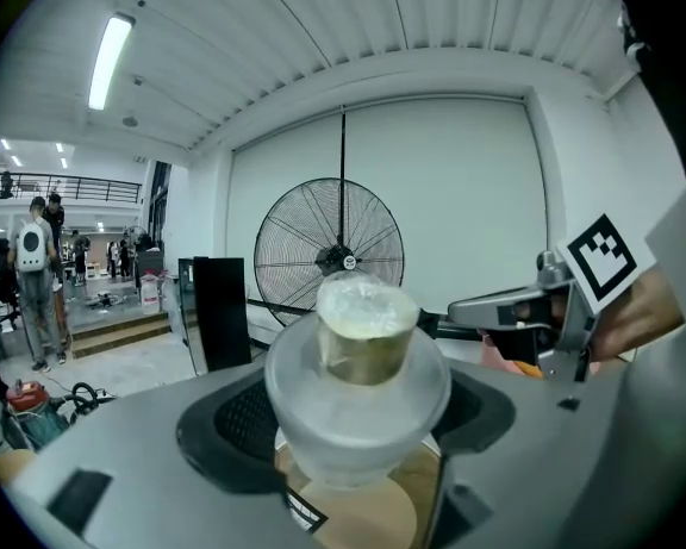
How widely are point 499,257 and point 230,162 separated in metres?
3.40

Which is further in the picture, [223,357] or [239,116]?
[239,116]

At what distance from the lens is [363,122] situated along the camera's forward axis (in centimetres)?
140.4

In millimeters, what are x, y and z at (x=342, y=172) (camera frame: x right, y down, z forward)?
(-12, -960, 1539)

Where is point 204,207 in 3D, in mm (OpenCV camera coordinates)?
(-2034, -955, 2174)

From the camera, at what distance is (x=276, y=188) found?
1872mm

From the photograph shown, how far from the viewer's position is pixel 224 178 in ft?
6.92

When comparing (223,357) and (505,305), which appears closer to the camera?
(505,305)

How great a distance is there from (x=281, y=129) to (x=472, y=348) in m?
3.02

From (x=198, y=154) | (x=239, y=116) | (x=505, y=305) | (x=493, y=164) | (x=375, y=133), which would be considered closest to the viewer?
(x=505, y=305)

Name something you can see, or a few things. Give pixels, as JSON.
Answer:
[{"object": "small container", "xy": [359, 368]}]

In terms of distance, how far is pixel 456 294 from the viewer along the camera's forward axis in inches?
50.43

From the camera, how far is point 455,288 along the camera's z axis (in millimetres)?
1280

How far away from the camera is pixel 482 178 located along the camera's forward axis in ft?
3.56

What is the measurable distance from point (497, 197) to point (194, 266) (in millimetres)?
2240

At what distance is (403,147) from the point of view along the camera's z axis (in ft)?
4.28

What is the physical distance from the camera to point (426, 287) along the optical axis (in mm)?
1373

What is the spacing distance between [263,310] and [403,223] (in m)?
1.86
